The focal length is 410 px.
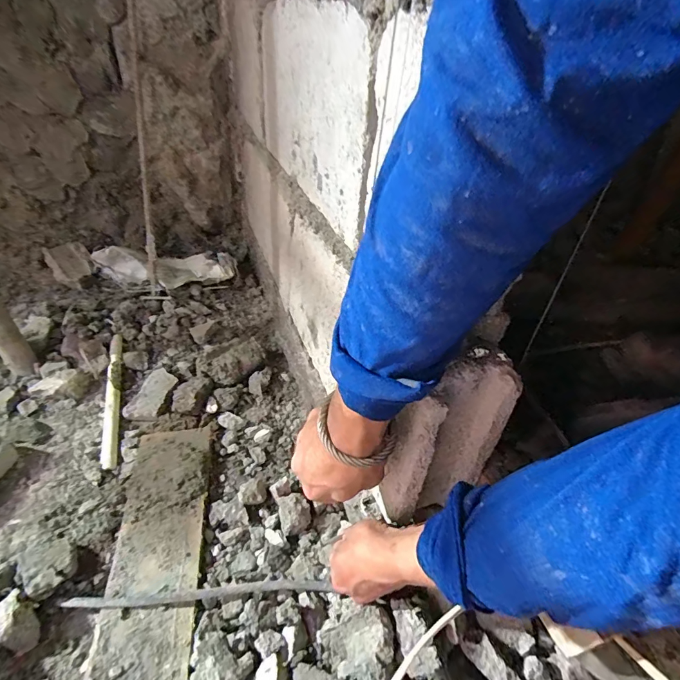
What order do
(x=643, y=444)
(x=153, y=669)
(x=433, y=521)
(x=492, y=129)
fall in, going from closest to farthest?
(x=492, y=129), (x=643, y=444), (x=433, y=521), (x=153, y=669)

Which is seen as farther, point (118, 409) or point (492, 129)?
point (118, 409)

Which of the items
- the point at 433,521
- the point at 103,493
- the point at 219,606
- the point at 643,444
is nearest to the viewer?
the point at 643,444

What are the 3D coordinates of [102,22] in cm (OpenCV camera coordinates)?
(-43.8, -58.5, 74.6)

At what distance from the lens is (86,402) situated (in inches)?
26.46

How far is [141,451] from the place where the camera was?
58.0cm

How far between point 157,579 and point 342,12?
597 millimetres

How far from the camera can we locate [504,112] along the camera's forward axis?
14.2 cm

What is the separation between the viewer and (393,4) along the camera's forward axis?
0.261 metres

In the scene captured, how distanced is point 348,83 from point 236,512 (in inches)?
19.56

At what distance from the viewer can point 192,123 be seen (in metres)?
0.873

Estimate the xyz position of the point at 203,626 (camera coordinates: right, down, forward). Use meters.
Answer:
(-0.145, 0.304, 0.430)

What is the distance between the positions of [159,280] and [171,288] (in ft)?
0.099

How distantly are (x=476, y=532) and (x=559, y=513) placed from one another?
2.47 inches

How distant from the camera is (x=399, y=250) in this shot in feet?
0.627

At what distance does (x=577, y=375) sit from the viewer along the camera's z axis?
712 mm

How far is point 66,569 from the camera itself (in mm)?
453

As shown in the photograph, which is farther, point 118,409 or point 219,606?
point 118,409

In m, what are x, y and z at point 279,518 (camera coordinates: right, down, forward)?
(-0.078, 0.230, 0.522)

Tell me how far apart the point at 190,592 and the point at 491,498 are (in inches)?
14.27

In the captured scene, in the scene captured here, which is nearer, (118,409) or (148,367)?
(118,409)

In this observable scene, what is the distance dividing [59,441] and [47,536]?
0.539 ft

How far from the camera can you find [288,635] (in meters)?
0.424
